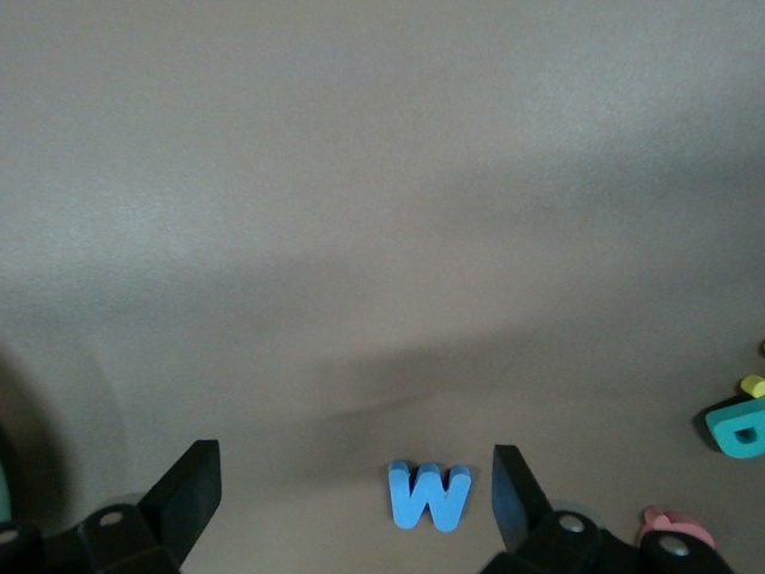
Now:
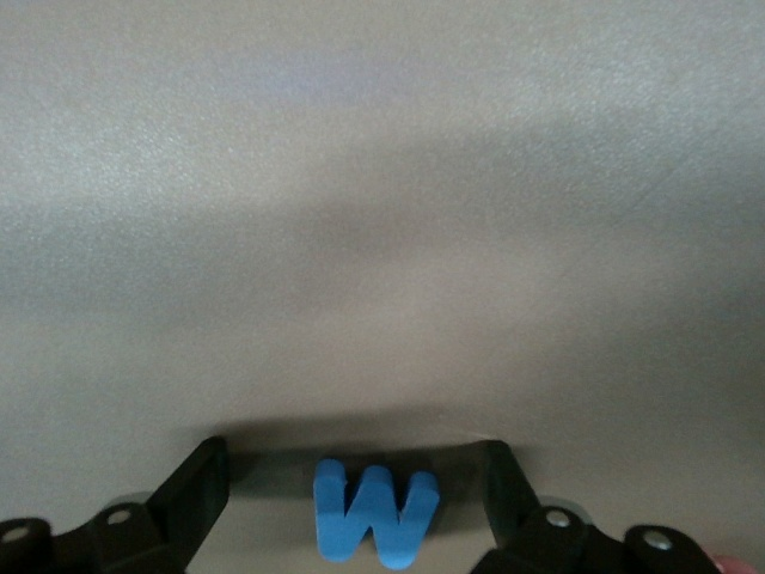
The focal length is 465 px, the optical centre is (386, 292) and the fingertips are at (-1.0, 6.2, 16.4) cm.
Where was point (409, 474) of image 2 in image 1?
[450, 465]
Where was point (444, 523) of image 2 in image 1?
[476, 497]
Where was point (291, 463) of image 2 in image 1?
[369, 462]
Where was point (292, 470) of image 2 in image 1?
[371, 467]
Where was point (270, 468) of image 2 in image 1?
[353, 464]
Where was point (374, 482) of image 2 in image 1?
[427, 474]
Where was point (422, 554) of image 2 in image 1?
[462, 520]
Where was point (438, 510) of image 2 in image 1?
[471, 489]
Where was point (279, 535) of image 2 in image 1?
[365, 510]
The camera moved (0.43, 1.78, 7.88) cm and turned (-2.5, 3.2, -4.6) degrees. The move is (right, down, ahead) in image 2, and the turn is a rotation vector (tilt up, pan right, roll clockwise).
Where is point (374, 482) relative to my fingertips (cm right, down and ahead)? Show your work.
Same point in image 1: (427, 474)
Lens distortion: small
With the camera's turn undone = (427, 474) rotated by (2.5, -3.2, 4.6) degrees = (387, 452)
Shift in y = 452 − 482 = -30 px
Pixels from centre = 452 − 292 = 160 px
Depth = (focal length × move down − pixels from centre × move ahead) ÷ shift = (465 × 1.78 − 160 × 7.88) ÷ (-30) = (827.7 − 1260.8) ÷ (-30) = -433.1 ÷ (-30) = 14.4 cm
Right of the camera = (x − centre x) × depth ÷ focal length = (374 − 386) × 14.4 ÷ 465 = -0.4 cm
Down from the camera = (y − centre y) × depth ÷ focal length = (482 − 292) × 14.4 ÷ 465 = 5.9 cm
Offset = (right, down, depth) − fingertips = (-0.4, 5.9, 14.4) − (-1.0, 6.2, 16.4) = (0.6, -0.3, -2.0) cm
Between the fingers? yes
